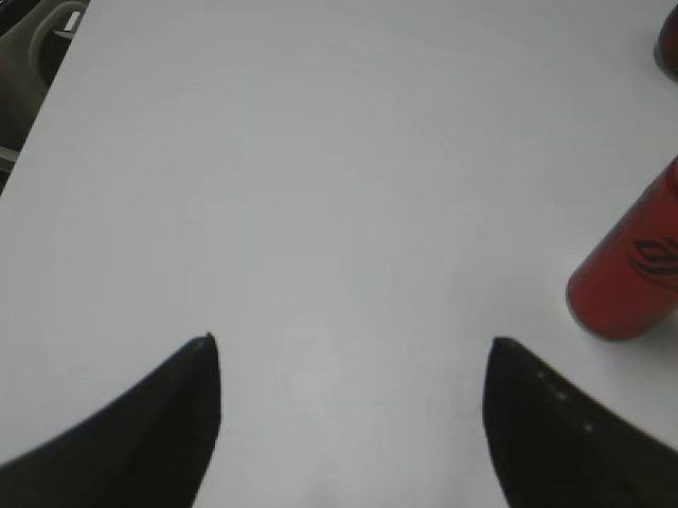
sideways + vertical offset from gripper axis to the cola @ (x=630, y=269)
0.142 metres to the right, 0.034 metres down
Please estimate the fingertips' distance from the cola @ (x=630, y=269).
0.202 metres
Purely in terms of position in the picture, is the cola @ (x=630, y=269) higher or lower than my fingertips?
higher
